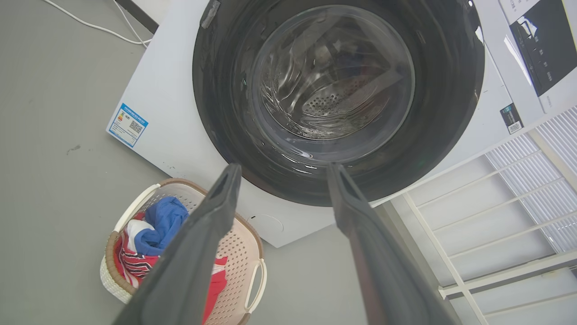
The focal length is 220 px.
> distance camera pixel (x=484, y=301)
142.7 centimeters or so.
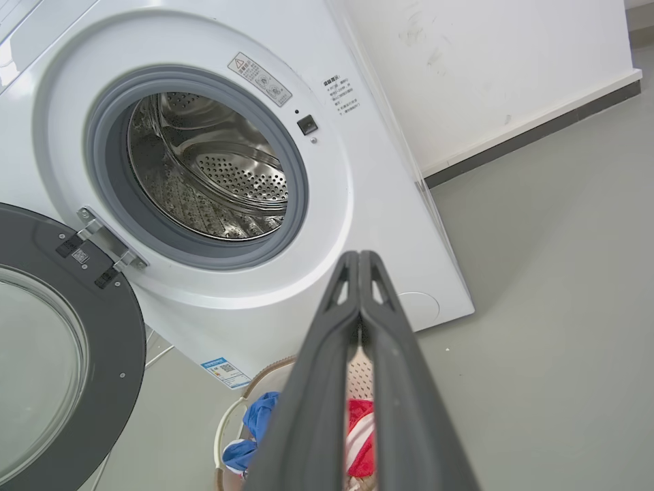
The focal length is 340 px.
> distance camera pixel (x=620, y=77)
87.3 centimeters or so.
